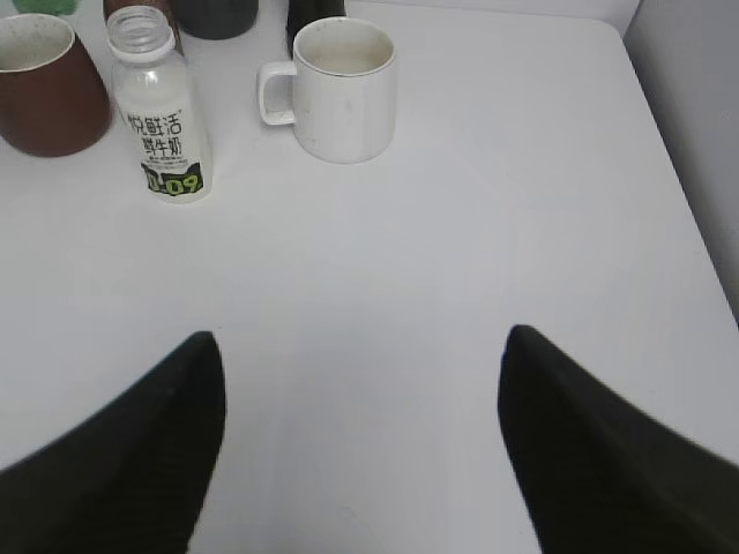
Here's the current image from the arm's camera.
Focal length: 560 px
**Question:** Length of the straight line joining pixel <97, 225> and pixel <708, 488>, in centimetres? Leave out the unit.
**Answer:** 43.2

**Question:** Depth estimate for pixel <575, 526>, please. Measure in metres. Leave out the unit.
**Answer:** 0.087

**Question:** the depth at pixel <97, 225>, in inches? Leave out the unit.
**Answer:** 16.6

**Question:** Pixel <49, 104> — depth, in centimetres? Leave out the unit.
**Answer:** 42.6

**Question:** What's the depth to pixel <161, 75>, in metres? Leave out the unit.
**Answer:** 0.366

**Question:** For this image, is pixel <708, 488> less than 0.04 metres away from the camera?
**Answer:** no

